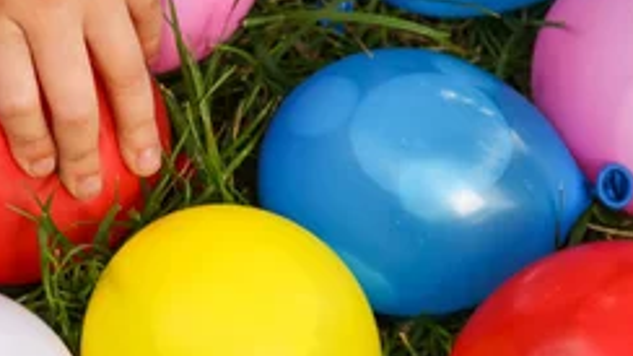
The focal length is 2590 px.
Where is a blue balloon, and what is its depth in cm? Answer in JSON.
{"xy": [424, 178], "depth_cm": 76.6}
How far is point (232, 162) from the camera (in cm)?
81.0
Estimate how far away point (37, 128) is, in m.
0.75
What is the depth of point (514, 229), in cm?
77.3
